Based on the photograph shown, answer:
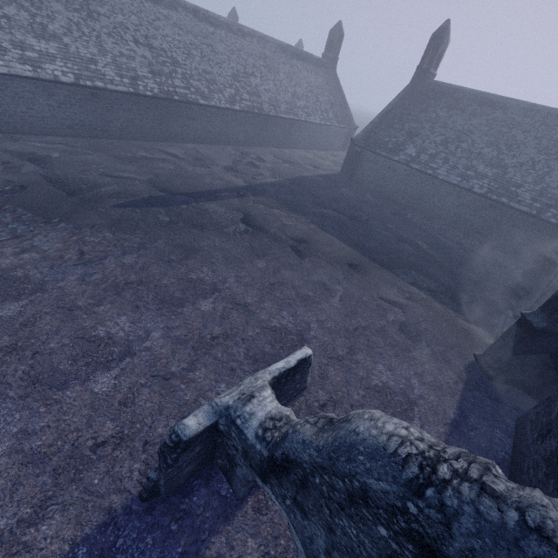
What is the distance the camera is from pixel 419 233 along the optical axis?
62.1 ft

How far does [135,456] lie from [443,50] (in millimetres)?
34926

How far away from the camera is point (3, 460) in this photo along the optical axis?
464 cm

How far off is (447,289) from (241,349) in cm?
1082

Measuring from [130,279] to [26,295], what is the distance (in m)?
2.46

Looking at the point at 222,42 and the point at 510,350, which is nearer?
the point at 510,350

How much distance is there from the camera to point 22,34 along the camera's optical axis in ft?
49.7

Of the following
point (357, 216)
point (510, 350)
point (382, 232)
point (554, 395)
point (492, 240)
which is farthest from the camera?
point (492, 240)

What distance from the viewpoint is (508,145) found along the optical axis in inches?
824

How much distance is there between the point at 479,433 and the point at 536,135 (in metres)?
24.2

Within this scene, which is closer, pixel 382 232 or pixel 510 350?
pixel 510 350

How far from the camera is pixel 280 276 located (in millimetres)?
10828

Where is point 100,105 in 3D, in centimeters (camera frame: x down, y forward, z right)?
(-1112, 1792, -1145)

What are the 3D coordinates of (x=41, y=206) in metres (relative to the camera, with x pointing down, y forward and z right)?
(-2.80, 10.72, -9.13)

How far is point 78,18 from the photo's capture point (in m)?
17.2

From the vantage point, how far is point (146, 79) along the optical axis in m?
19.4

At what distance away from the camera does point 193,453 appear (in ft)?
14.7

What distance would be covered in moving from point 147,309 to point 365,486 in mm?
7113

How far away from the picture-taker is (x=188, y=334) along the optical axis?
760 centimetres

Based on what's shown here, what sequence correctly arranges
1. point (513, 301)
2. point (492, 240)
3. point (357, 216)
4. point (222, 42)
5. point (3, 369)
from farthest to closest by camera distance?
point (222, 42) > point (492, 240) > point (357, 216) > point (513, 301) > point (3, 369)

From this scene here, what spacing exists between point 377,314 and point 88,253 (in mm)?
10307

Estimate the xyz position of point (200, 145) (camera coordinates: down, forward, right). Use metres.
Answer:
(-11.16, 23.27, -6.51)

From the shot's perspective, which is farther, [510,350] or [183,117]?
[183,117]
